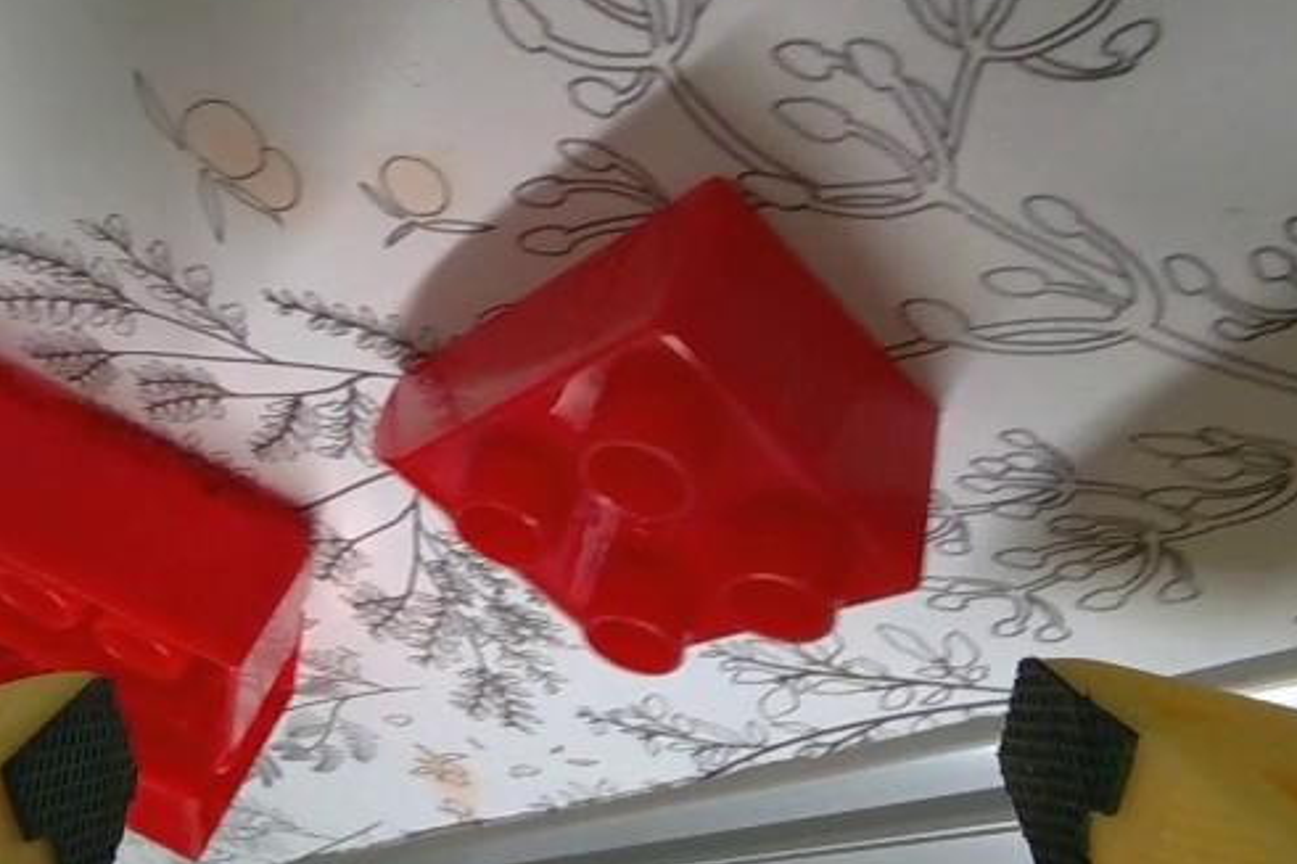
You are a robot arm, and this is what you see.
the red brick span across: 3.8 centimetres.
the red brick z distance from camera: 7.4 centimetres.
